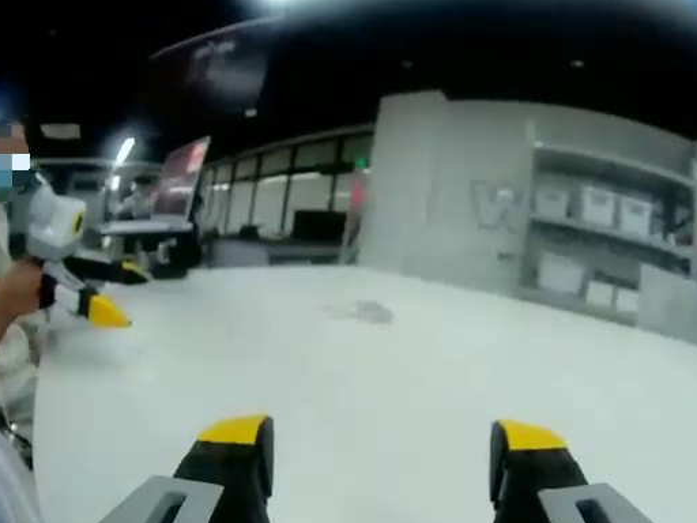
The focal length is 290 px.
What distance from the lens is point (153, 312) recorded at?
1.282 ft

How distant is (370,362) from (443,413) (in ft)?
0.40

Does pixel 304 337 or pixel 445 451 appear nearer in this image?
pixel 445 451

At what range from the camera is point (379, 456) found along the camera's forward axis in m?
0.17

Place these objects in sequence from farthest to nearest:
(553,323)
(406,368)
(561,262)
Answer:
(561,262), (553,323), (406,368)

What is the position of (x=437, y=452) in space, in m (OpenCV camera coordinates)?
(0.065, 0.143, 0.175)

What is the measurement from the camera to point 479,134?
306.4cm

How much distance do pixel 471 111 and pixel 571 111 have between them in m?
1.31

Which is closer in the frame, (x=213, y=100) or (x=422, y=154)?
(x=213, y=100)

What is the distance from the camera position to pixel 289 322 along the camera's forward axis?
455mm

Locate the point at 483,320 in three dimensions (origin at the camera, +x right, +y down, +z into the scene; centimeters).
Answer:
(31.3, 13.4, 60.7)

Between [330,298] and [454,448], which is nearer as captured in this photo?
[454,448]

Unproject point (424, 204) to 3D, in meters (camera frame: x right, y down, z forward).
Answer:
(0.919, -0.708, 3.435)

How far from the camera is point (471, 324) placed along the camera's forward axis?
22.21 inches

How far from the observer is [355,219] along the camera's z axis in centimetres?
388.2

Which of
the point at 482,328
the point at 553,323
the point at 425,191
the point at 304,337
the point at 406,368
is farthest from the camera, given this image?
the point at 425,191

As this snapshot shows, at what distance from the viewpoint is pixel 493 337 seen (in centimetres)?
48.5

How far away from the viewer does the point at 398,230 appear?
141.75 inches

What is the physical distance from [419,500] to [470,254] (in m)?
3.07

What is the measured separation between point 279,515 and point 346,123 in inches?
179.99

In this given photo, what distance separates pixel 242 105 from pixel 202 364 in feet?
2.19

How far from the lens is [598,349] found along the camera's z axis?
0.43 meters

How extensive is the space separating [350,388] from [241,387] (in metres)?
0.11
